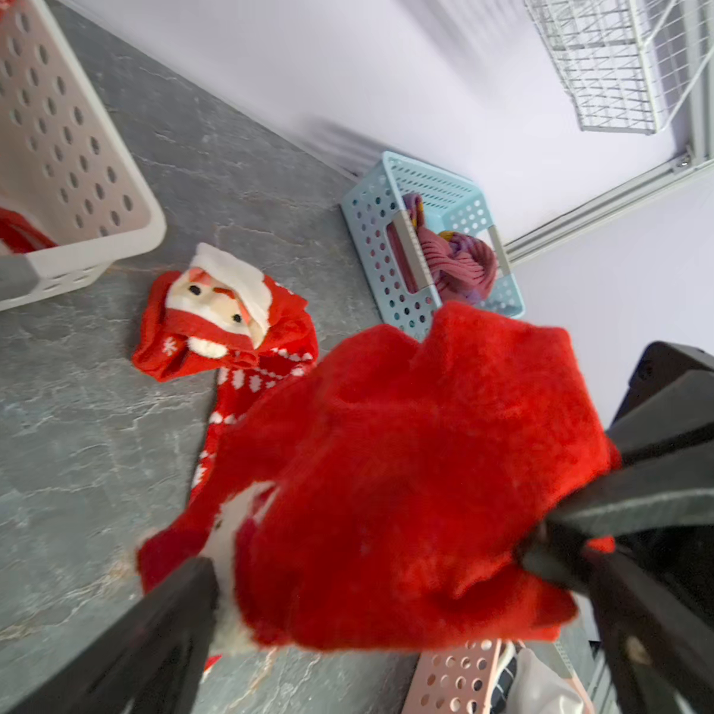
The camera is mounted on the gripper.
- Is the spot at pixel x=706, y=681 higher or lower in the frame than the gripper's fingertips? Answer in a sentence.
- In the frame, the spot at pixel x=706, y=681 appears lower than the gripper's fingertips.
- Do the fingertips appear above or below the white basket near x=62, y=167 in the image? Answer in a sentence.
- In the image, the fingertips are below the white basket near x=62, y=167.
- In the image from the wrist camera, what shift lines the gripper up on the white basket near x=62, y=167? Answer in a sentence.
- The in-plane displacement between the gripper axis and the white basket near x=62, y=167 amounts to 18 centimeters left and 7 centimeters up.
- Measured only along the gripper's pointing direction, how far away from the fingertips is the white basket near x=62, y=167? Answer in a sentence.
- The along-axis distance from the fingertips to the white basket near x=62, y=167 works out to 18 centimeters.
